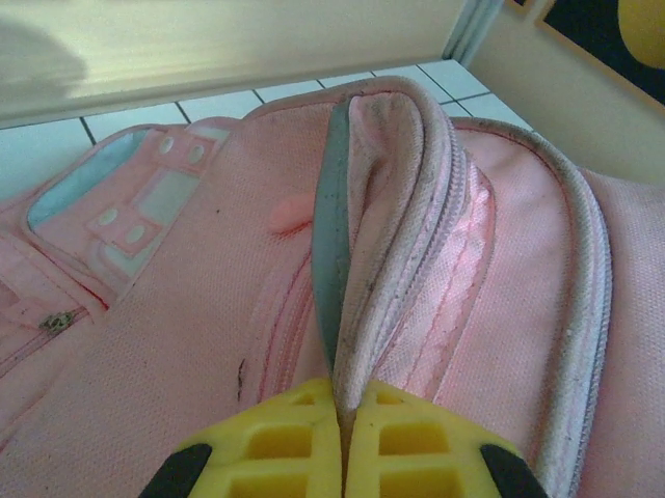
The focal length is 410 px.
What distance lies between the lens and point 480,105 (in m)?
0.647

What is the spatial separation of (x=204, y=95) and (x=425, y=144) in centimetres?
45.1

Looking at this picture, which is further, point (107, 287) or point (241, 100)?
point (241, 100)

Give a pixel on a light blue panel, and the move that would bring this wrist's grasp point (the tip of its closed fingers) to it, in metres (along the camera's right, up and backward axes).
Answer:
[88, 181], offset (-0.206, 0.094, -0.251)

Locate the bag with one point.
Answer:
[188, 312]

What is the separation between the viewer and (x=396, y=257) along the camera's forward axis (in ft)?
0.299

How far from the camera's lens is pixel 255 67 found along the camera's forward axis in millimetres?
536

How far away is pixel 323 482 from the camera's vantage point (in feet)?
0.182

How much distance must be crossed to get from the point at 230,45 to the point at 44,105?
21.3 cm

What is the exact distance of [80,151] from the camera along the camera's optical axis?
393 mm

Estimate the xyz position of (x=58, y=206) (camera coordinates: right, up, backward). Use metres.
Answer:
(-0.220, 0.036, -0.330)

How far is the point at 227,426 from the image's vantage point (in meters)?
0.070

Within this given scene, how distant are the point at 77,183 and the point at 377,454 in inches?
14.35

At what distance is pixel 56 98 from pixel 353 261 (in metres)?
0.463

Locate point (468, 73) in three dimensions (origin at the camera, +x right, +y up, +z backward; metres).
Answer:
(0.236, 0.306, -0.701)

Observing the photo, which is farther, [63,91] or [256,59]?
[256,59]

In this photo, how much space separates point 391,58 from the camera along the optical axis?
67.5cm

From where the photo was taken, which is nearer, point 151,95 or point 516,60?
point 151,95

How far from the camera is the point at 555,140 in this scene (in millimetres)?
673
